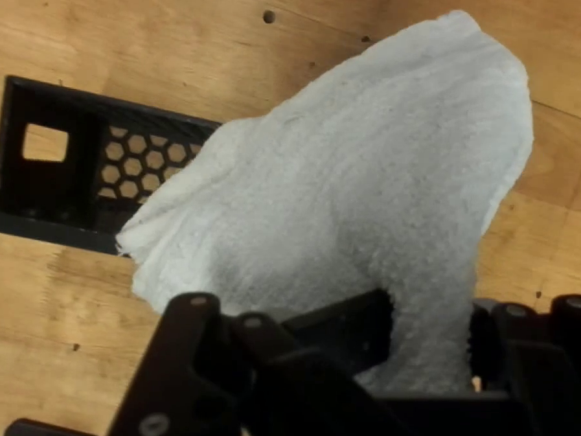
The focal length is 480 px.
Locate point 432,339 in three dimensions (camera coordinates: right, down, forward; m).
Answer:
(0.041, 0.035, 0.135)

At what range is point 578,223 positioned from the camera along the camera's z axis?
406 mm

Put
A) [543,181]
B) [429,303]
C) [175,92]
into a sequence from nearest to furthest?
[429,303]
[175,92]
[543,181]

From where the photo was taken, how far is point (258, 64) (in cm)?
37.2

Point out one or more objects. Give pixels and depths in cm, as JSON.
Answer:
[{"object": "box", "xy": [51, 233], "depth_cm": 23.9}, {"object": "white towel", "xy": [333, 182], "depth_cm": 15.5}]

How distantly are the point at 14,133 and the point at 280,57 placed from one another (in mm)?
203

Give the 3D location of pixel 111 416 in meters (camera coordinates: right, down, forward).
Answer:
(-0.148, 0.164, 0.393)

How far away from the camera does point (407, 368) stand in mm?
138

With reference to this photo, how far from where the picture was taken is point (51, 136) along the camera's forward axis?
367 millimetres

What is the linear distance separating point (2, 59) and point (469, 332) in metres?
0.377

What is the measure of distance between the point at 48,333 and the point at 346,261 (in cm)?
32.4

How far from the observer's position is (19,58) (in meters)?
0.358

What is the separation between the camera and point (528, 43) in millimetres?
386

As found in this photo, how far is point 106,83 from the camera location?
1.196 ft

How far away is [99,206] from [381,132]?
27.5 cm

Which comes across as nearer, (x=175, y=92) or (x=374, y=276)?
(x=374, y=276)

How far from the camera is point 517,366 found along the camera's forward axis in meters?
0.093

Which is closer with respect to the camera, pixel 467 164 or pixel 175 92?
pixel 467 164
